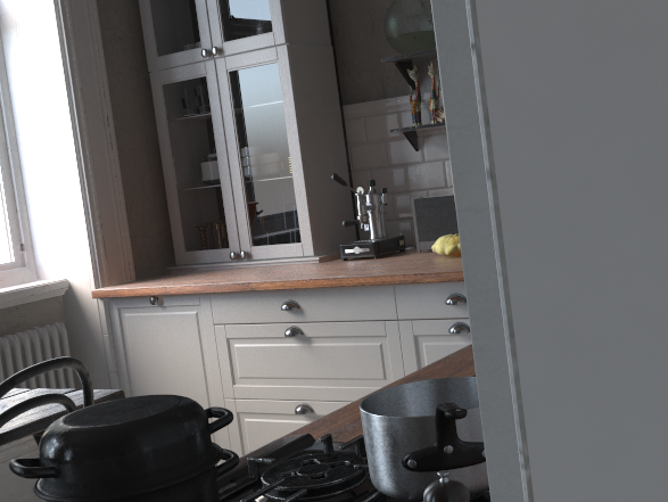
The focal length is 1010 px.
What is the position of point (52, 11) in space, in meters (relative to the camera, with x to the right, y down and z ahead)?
(-1.19, -1.02, 4.34)

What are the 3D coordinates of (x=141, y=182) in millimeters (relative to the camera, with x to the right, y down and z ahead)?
(-883, -316, 4696)

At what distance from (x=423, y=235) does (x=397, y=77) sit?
2.52ft

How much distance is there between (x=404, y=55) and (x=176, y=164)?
4.01ft

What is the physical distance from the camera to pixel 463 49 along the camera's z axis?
0.50 meters

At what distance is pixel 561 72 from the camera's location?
428mm

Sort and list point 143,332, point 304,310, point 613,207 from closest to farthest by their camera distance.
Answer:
point 613,207, point 304,310, point 143,332

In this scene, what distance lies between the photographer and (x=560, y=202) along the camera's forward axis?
0.44m

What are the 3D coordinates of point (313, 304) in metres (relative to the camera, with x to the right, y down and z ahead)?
(-0.07, 0.20, 3.77)

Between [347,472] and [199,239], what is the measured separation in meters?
3.48

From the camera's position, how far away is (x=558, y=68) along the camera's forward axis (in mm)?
429

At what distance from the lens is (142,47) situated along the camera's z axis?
4.75 m

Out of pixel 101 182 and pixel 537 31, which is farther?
pixel 101 182

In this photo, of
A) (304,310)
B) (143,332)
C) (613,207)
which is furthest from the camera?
(143,332)

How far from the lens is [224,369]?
13.3ft

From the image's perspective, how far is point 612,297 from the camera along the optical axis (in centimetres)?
43

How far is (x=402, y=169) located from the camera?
14.5ft

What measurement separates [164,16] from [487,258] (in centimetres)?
430

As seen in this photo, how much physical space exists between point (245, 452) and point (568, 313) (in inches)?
147

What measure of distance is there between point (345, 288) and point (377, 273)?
16 centimetres

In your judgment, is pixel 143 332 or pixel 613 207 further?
pixel 143 332

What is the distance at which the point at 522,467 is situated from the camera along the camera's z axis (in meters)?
0.47

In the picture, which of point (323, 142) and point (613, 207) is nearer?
point (613, 207)
